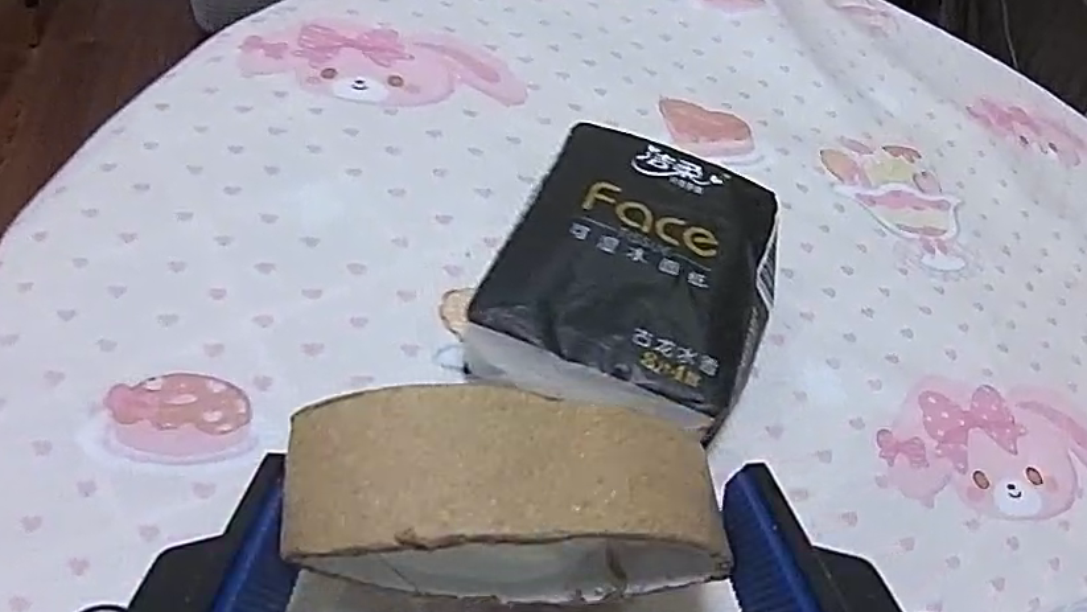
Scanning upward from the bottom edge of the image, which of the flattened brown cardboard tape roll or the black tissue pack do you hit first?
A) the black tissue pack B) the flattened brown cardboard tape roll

B

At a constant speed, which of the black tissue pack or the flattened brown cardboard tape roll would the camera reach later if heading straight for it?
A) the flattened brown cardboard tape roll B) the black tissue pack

B

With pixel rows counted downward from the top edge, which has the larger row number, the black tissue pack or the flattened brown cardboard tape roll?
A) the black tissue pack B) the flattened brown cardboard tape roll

B

